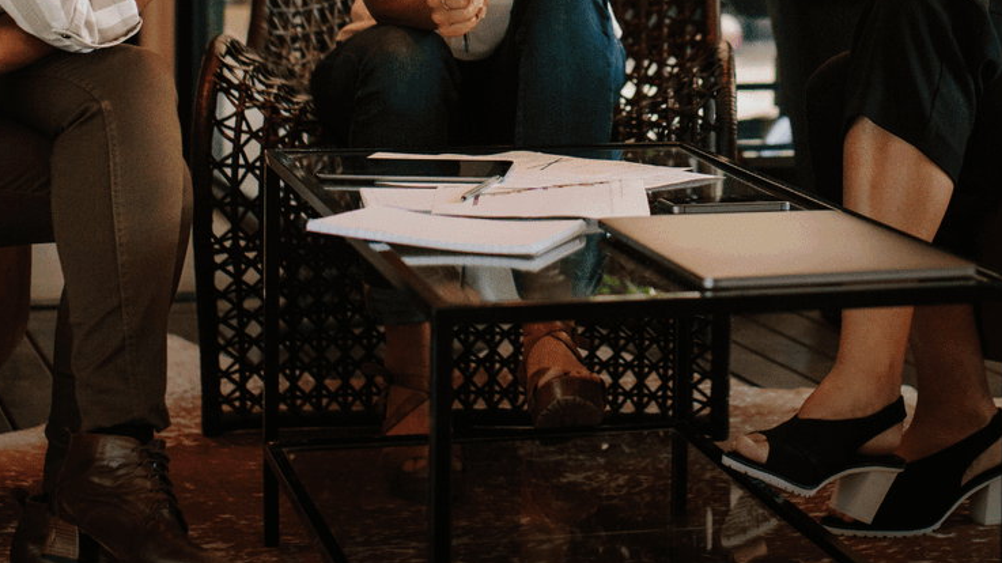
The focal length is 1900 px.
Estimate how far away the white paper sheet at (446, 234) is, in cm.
149.9
